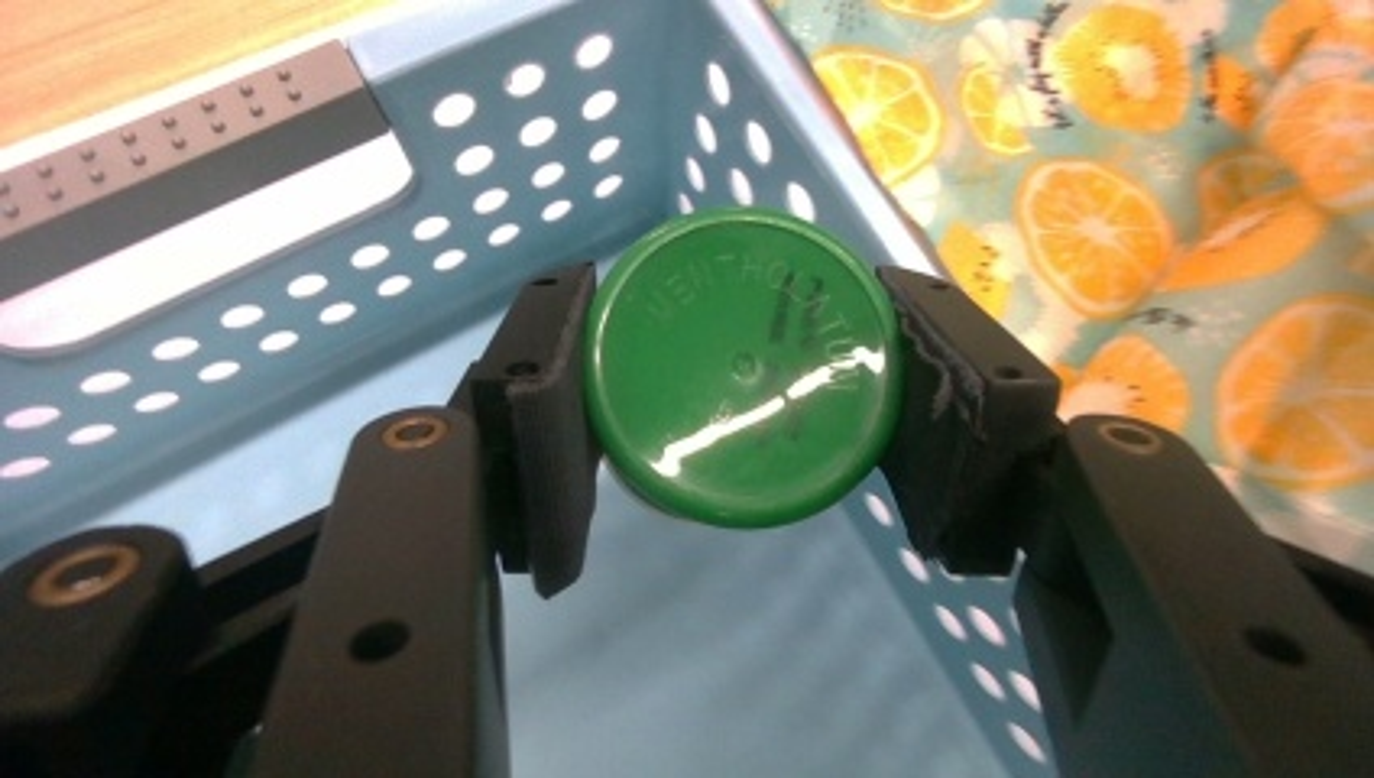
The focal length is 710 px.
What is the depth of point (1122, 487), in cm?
5.9
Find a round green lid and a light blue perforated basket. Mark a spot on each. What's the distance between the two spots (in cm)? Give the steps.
Round green lid: at (743, 390), depth ≈ 7.9 cm
Light blue perforated basket: at (244, 354), depth ≈ 16.3 cm
Gap in the image plane ≈ 11.0 cm
Depth gap = 16.3 - 7.9 = 8.4 cm
Total distance = √(gap in the image plane² + depth gap²) = √(11.0² + 8.4²) = 13.8 cm
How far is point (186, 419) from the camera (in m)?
0.169
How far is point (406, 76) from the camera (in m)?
0.122
